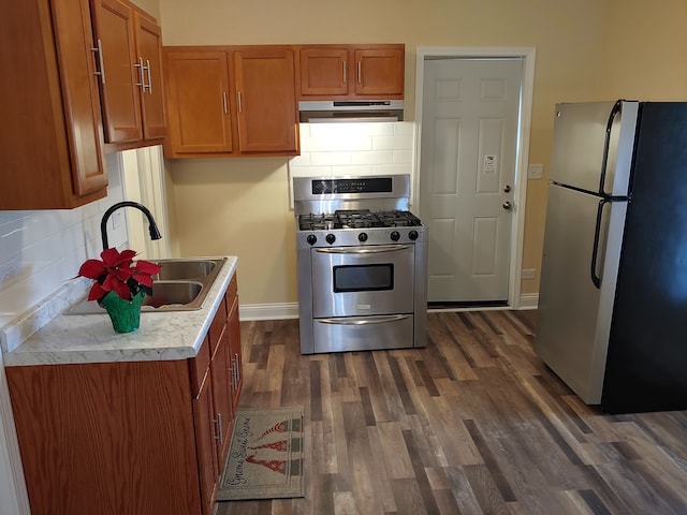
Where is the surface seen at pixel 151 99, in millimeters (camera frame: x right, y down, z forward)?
(-900, -743, 2570)

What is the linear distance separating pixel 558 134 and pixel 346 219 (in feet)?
5.09

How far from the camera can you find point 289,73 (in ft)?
12.5

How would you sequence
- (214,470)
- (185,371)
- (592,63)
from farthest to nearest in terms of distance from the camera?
1. (592,63)
2. (214,470)
3. (185,371)

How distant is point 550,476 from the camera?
8.40 feet

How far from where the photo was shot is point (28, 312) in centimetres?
197

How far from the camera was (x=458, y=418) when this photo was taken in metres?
3.06

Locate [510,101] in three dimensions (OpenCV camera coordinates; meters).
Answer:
(1.34, -1.26, 4.41)

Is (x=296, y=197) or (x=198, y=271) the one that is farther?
(x=296, y=197)

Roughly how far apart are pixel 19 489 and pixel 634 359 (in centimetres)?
294

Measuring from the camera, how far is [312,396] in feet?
10.9

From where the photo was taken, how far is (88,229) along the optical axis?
2.55 metres

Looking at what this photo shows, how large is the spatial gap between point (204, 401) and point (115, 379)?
1.14 feet

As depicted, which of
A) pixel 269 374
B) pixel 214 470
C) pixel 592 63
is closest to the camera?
pixel 214 470

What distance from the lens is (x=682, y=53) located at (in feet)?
11.0

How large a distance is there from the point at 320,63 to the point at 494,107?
4.94 ft

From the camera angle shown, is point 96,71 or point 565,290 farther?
point 565,290

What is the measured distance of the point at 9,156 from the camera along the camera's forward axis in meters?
1.61

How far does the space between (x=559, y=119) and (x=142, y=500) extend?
298cm

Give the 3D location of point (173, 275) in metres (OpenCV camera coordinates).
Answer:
(-0.89, 0.09, 2.86)

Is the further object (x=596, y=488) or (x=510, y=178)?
(x=510, y=178)

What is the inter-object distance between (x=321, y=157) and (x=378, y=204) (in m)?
0.59

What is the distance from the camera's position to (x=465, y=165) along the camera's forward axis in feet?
14.8
